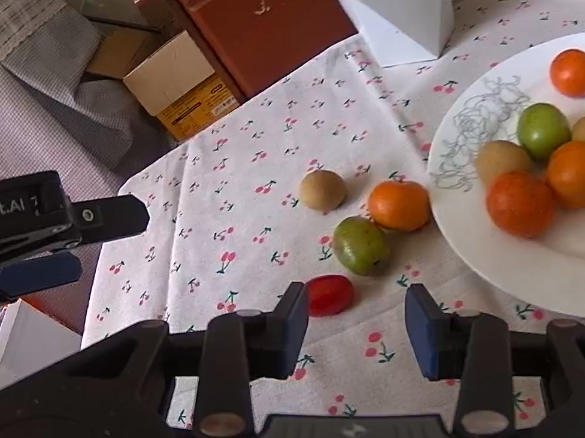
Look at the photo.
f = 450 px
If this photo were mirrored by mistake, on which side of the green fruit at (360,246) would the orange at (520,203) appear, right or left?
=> left
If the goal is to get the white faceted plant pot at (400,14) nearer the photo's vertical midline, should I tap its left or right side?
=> right
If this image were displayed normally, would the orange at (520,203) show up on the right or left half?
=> right
